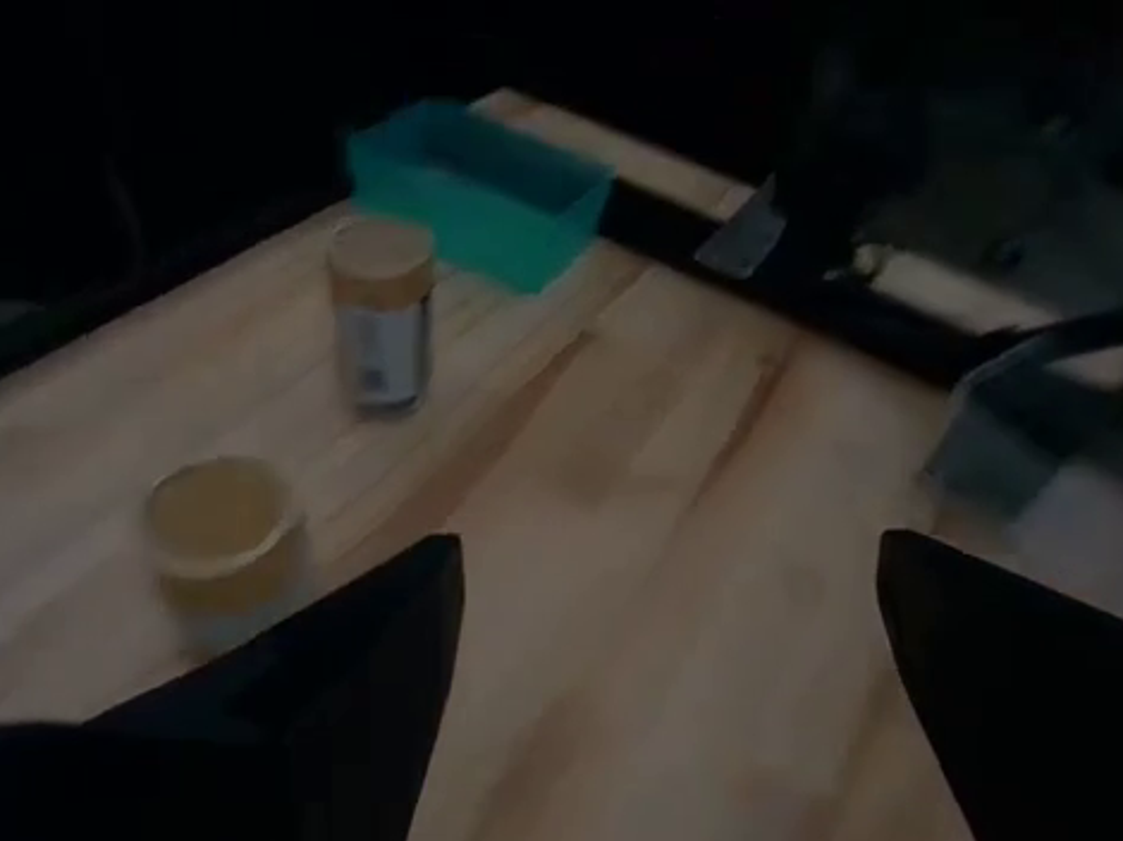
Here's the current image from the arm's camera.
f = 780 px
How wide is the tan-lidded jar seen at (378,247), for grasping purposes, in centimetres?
5

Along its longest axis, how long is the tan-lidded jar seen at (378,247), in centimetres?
12

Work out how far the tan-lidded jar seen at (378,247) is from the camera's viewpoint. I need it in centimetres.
43

